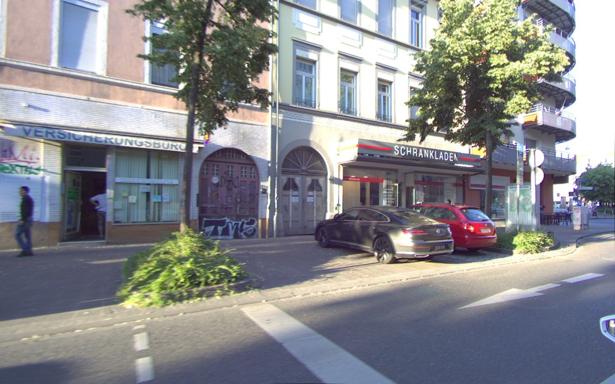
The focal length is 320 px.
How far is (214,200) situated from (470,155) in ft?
45.9

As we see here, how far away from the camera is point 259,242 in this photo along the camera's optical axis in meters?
11.0

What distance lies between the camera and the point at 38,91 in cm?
934

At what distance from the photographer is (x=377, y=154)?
50.9 feet

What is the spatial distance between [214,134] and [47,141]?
4.93 metres

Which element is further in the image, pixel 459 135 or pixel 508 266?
pixel 459 135

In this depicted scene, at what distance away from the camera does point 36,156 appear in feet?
30.4

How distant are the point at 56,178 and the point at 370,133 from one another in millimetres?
12596

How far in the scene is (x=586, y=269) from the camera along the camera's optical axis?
7169 mm

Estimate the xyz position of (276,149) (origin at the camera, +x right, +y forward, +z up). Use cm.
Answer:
(-137, 1321, 180)

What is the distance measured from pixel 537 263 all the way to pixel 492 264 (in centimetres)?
123

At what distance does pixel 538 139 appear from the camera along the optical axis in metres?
23.8

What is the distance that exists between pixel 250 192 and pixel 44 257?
268 inches

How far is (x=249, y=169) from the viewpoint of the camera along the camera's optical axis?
1288 centimetres

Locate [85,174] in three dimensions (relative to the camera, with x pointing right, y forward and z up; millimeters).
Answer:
(-10134, 14255, 847)

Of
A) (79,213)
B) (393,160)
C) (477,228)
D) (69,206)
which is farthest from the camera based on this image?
(393,160)

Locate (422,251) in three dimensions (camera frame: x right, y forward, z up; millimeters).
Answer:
(2660, 7476, -1307)

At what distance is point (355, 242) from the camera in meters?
9.12

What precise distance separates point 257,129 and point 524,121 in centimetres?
1980

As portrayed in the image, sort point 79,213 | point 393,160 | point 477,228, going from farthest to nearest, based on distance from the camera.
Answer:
point 393,160, point 79,213, point 477,228

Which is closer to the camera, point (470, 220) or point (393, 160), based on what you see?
point (470, 220)

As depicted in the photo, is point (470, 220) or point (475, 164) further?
point (475, 164)

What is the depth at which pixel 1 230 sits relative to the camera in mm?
8859
